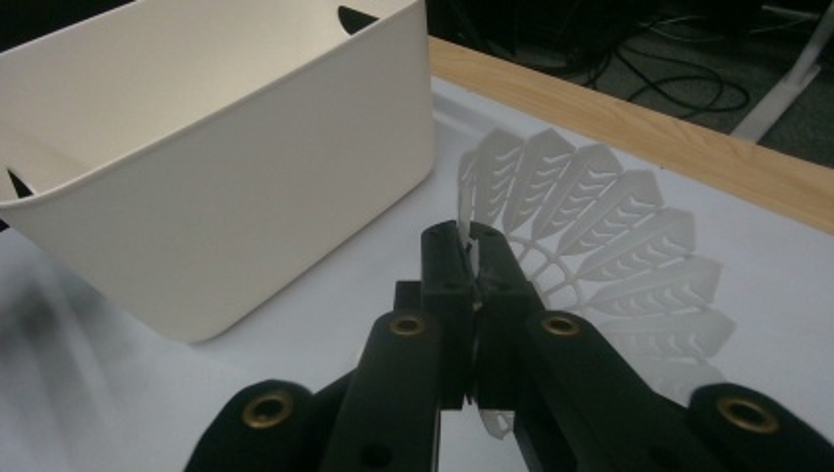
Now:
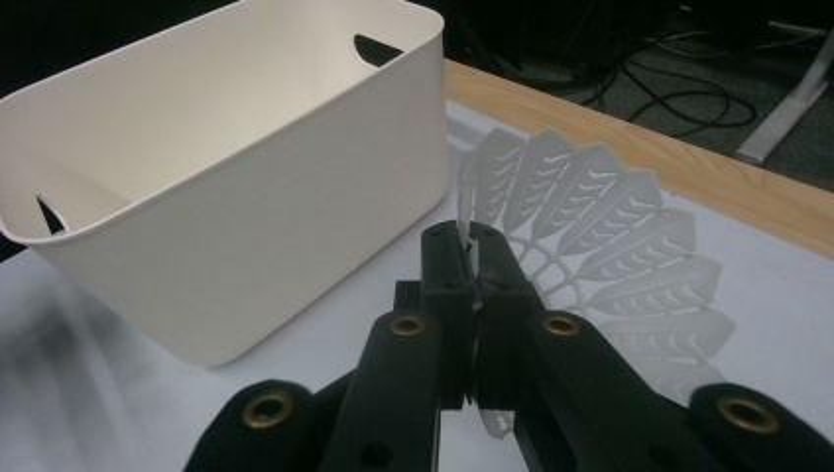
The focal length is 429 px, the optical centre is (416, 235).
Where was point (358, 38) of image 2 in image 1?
[342, 9]
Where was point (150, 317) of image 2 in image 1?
[126, 288]
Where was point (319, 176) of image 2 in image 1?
[298, 144]
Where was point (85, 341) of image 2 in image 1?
[66, 319]
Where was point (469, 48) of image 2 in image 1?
[461, 33]
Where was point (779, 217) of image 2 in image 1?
[768, 190]
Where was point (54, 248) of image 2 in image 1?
[17, 212]
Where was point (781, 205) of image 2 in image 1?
[770, 178]
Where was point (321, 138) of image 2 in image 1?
[299, 104]
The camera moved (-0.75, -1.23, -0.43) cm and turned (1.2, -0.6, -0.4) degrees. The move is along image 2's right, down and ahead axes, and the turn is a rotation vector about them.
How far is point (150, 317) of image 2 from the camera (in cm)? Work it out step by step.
Same point in image 1: (126, 288)
Lens distortion: small
Corrected for the turn = (126, 288) rotated by (-1.2, 0.6, 0.4) degrees = (131, 295)
Parallax in y = 295 − 317 = -22 px
Pixels from centre = 295 − 235 = 60 px
Depth = (focal length × move down − pixels from centre × move ahead) ÷ parallax = (429 × (-1.23) − 60 × (-0.43)) ÷ (-22) = (-527.67 − (-25.8)) ÷ (-22) = -501.87 ÷ (-22) = 22.8 cm
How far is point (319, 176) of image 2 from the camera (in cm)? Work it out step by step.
Same point in image 1: (298, 144)
Lens distortion: small
Corrected for the turn = (298, 144) rotated by (-1.2, 0.6, 0.4) degrees = (304, 153)
Parallax in y = 153 − 176 = -23 px
Pixels from centre = 153 − 235 = -82 px
Depth = (focal length × move down − pixels from centre × move ahead) ÷ parallax = (429 × (-1.23) − (-82) × (-0.43)) ÷ (-23) = (-527.67 − 35.26) ÷ (-23) = -562.93 ÷ (-23) = 24.5 cm
